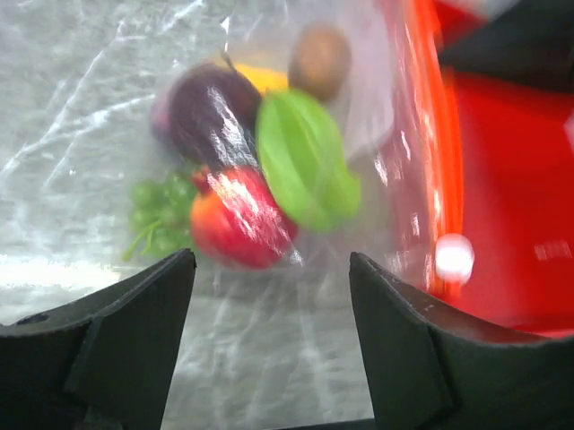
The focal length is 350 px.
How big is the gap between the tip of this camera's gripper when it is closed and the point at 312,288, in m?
0.185

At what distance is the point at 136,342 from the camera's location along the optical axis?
0.306 ft

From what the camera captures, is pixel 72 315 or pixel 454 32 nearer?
pixel 72 315

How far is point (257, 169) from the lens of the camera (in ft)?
0.719

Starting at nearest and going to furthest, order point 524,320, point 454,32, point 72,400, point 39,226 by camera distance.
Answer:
point 72,400
point 454,32
point 39,226
point 524,320

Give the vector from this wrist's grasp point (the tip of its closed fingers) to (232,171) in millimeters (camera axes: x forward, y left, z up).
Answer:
(71, 27, 46)

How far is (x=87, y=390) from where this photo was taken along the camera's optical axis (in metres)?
0.071

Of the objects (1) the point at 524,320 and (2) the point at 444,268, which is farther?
(1) the point at 524,320

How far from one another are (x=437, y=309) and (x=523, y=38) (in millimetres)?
151

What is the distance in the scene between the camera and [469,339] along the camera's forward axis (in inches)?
2.41

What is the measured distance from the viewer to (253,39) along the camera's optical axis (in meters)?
0.409

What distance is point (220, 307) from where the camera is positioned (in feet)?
0.961

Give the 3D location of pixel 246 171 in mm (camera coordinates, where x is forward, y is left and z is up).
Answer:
(220, 25, 29)

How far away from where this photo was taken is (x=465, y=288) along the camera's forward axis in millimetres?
383

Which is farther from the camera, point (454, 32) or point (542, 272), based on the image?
point (542, 272)

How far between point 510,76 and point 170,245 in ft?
0.814

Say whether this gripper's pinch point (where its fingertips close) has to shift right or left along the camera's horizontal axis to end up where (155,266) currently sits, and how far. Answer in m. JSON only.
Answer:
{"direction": "left", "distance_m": 0.039}

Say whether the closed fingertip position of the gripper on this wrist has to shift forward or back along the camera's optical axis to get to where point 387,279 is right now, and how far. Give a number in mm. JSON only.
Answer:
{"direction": "back", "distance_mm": 40}

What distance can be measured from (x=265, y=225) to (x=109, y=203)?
15.6cm

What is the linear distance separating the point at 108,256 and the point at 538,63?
305 mm

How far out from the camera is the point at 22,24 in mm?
324

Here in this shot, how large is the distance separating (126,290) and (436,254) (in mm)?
121

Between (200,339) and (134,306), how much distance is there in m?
0.204

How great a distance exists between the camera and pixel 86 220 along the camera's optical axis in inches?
11.14

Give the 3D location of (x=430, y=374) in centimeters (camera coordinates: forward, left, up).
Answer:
(6.8, -2.8, -3.0)

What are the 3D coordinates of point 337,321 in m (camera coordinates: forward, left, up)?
(0.322, -0.048, -0.095)

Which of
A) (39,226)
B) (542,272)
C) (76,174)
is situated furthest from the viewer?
(542,272)
